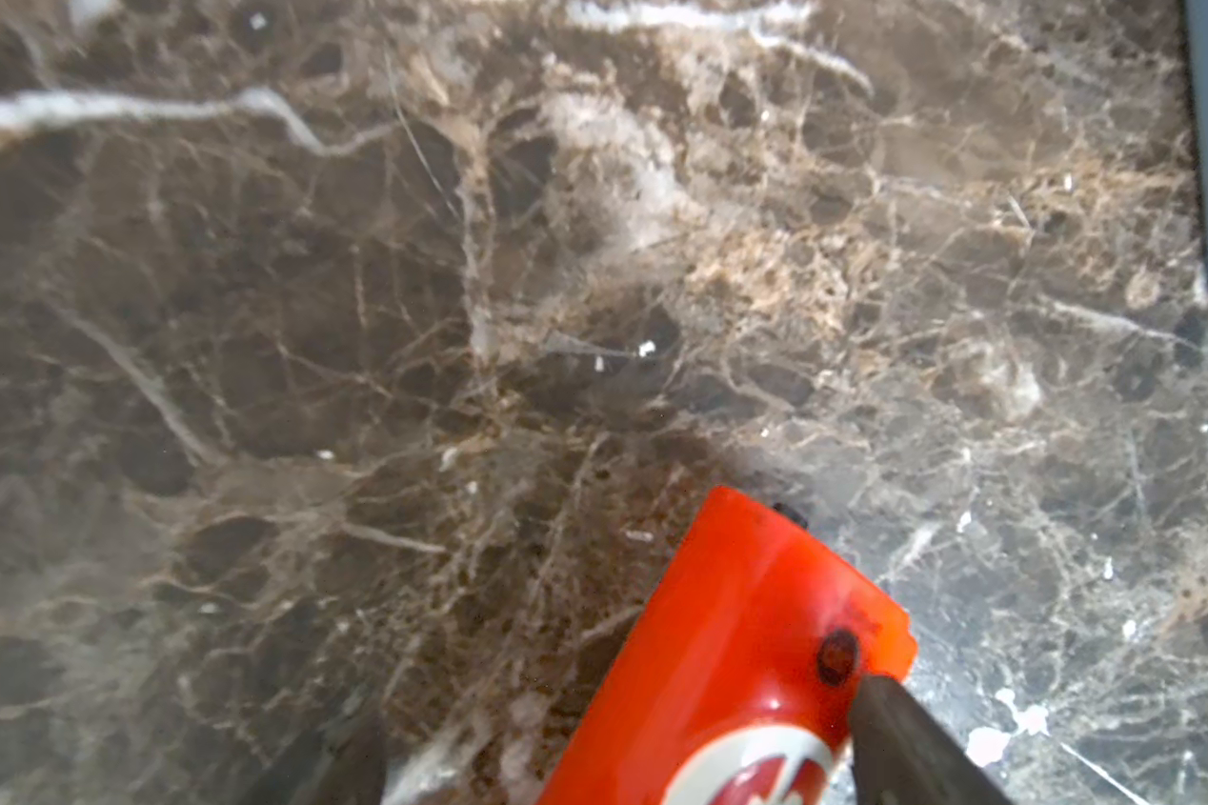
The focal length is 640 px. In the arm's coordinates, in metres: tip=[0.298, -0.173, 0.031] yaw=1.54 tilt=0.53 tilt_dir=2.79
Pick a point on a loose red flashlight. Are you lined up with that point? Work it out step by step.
Loose red flashlight: pixel (708, 674)
Spot straight below the gripper: (617, 716)
Offset right in the picture ≈ 0.012 m
Offset up in the picture ≈ 0.008 m
Picture right, in the arm's axes = (cos(yaw), sin(yaw)) = (cos(1.54), sin(1.54)) = (0.031, 1.000)
Picture up, in the arm's axes = (-sin(yaw), cos(yaw)) = (-1.000, 0.031)
Move = offset right × picture right + offset up × picture up = 0.012 × (0.031, 1.000) + 0.008 × (-1.000, 0.031) = (-0.008, 0.012) m
New position = tip + move = (0.298, -0.173) + (-0.008, 0.012) = (0.290, -0.161) m
Length of the move = √((-0.008)² + 0.012²) = 0.014 m
Lined up (within 0.02 m)? 0.014 < 0.02, so yes
